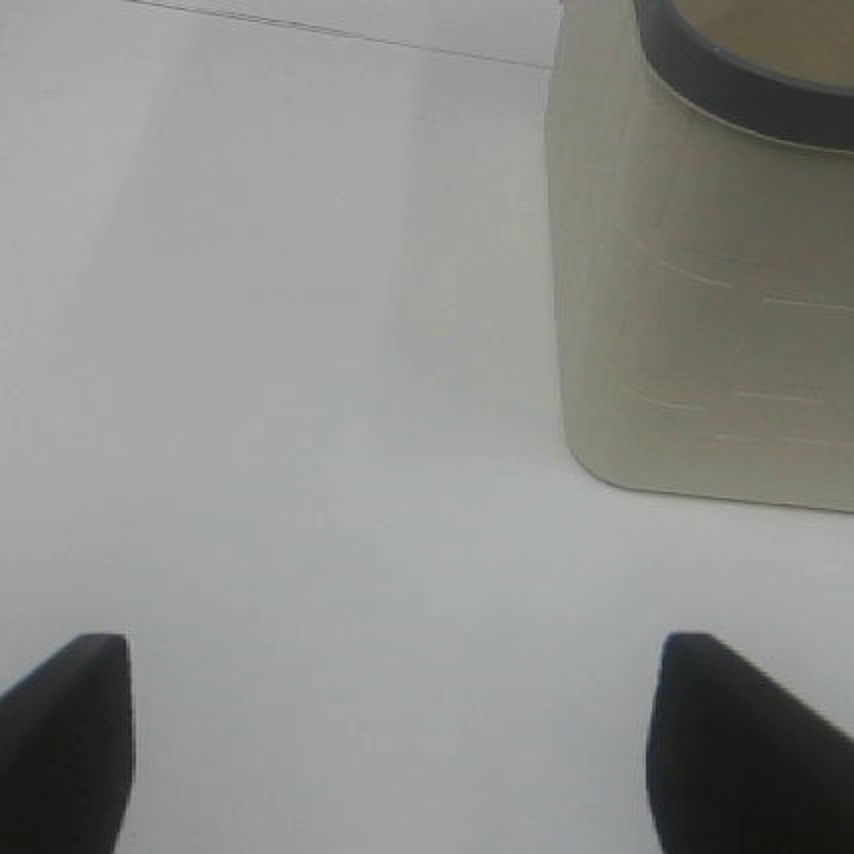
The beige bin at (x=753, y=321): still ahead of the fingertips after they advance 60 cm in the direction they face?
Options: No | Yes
No
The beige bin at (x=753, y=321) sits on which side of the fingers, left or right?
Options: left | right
right
